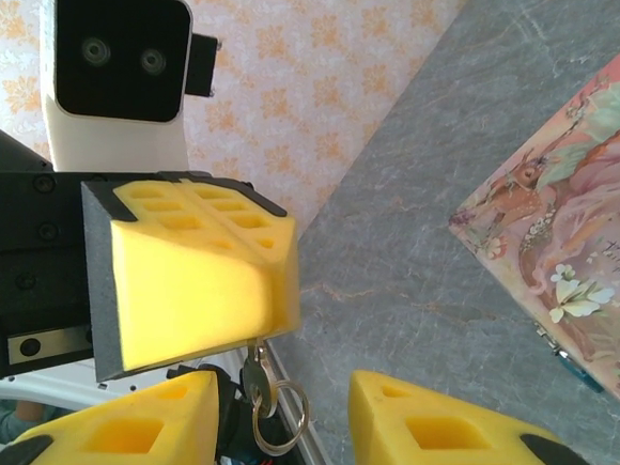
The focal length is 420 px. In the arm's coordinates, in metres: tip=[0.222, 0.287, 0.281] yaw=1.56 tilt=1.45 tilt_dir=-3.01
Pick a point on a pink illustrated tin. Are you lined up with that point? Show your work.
Pink illustrated tin: at (556, 248)
Where the gripper would land, going straight down: (284, 389)
Error right in the picture ≈ 0.050 m
Error up in the picture ≈ 0.146 m
Picture right, in the arm's axes = (cos(yaw), sin(yaw)) = (cos(1.56), sin(1.56)) = (0.011, 1.000)
Picture up, in the arm's axes = (-sin(yaw), cos(yaw)) = (-1.000, 0.011)
Move = error right * picture right + error up * picture up = 0.050 * (0.011, 1.000) + 0.146 * (-1.000, 0.011) = (-0.145, 0.052) m
Goal = tip + move = (0.222, 0.287) + (-0.145, 0.052) = (0.077, 0.339) m
Length of the move = sqrt((-0.145)^2 + 0.052^2) = 0.154 m
Lined up (within 0.02 m)? 0.154 >= 0.02, so no
